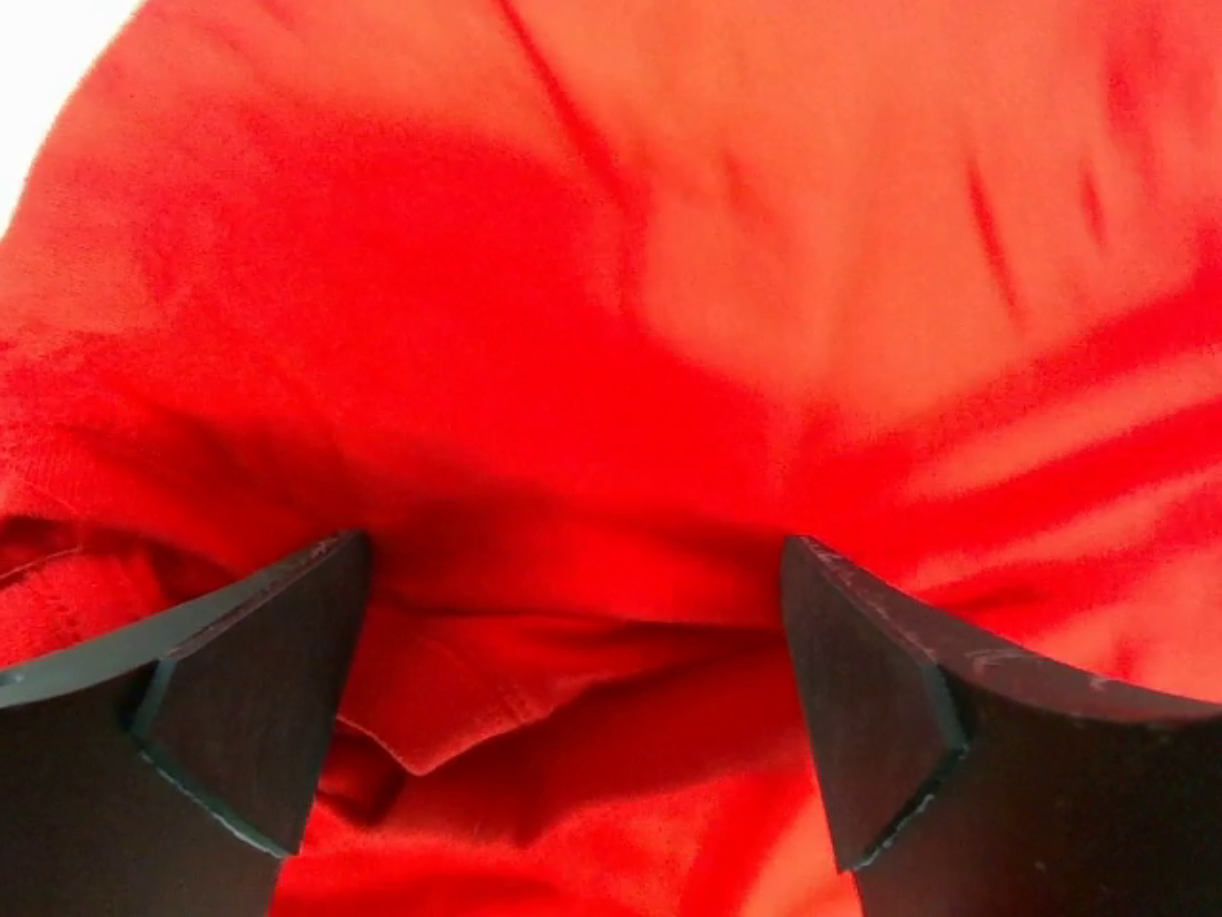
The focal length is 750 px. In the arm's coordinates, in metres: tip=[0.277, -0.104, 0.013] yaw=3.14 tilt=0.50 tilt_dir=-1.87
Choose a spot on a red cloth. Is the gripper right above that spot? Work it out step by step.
Red cloth: pixel (583, 300)
Going straight down, the gripper lands at: (569, 550)
Gap right in the image ≈ 0.004 m
Gap up in the image ≈ 0.048 m
Image right, in the arm's axes = (cos(yaw), sin(yaw)) = (cos(3.14), sin(3.14)) = (-1.000, 0.002)
Image up, in the arm's axes = (-sin(yaw), cos(yaw)) = (-0.002, -1.000)
Move = gap right × image right + gap up × image up = 0.004 × (-1.000, 0.002) + 0.048 × (-0.002, -1.000) = (-0.004, -0.048) m
New position = tip + move = (0.277, -0.104) + (-0.004, -0.048) = (0.273, -0.152) m
Distance to move = √((-0.004)² + (-0.048)²) = 0.048 m
Lined up (within 0.02 m)? 0.048 ≥ 0.02, so no
